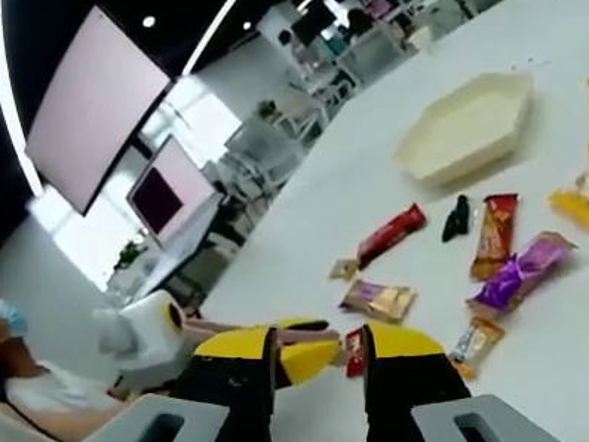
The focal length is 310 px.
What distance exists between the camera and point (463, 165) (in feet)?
0.950

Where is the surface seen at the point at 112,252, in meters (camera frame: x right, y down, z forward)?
(-2.432, 0.494, 3.681)

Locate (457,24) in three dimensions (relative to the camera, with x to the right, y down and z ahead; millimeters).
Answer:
(1329, -1585, 1943)

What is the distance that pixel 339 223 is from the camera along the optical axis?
48.0 cm

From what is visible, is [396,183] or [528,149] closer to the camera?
[528,149]

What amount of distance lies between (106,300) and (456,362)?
14.004 ft

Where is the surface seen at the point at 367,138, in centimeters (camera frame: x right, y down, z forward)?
(16.1, -18.1, 66.5)

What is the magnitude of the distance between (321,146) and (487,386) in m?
0.869

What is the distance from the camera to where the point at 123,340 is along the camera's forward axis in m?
0.208

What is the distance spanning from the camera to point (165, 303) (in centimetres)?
24.3

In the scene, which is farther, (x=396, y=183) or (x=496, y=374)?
(x=396, y=183)

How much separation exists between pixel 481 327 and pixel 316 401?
0.157 m

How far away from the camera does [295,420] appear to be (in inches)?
9.78

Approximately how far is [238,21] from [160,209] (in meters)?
5.047

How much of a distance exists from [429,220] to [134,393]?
336mm

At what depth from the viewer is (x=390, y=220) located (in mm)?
374

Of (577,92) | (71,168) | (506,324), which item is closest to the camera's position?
(506,324)

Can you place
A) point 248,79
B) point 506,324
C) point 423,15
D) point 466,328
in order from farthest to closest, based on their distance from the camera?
point 248,79 > point 423,15 > point 466,328 > point 506,324

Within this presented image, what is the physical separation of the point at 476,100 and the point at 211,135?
14.907 feet

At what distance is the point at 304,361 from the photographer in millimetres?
224

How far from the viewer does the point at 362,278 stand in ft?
1.113

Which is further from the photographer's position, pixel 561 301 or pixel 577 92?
pixel 577 92

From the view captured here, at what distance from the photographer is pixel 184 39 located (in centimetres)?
400.3
